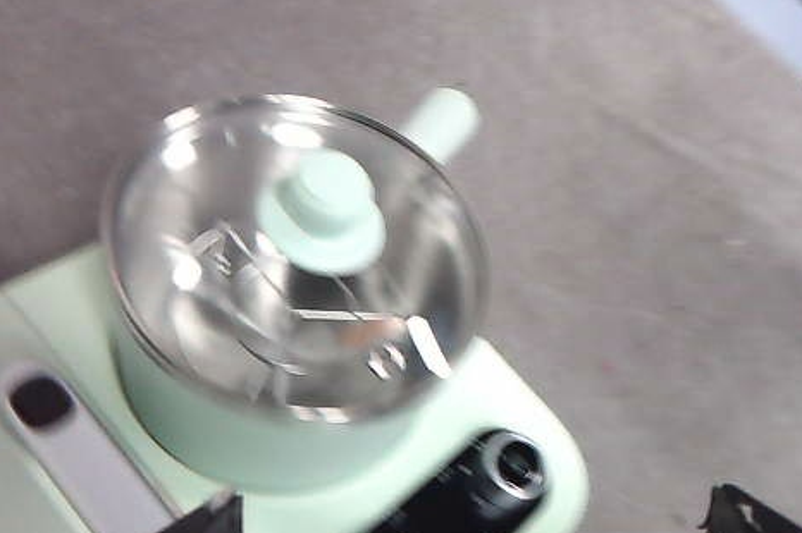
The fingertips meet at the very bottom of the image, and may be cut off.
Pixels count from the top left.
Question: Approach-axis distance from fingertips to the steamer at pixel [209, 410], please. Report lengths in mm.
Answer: About 160 millimeters.

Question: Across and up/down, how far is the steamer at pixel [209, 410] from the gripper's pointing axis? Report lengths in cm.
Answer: Move 10.2 centimeters left and 6.2 centimeters down.

